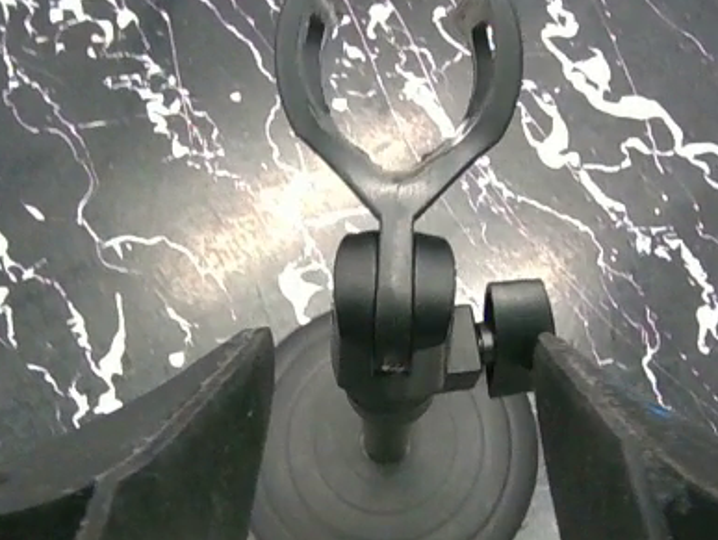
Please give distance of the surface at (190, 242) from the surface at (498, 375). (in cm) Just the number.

19.9

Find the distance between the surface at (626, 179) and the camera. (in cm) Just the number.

32.0

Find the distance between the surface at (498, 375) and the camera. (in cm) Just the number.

15.1

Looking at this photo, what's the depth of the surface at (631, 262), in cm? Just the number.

30.6

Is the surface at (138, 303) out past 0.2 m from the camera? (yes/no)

Yes

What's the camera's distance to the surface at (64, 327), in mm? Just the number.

307

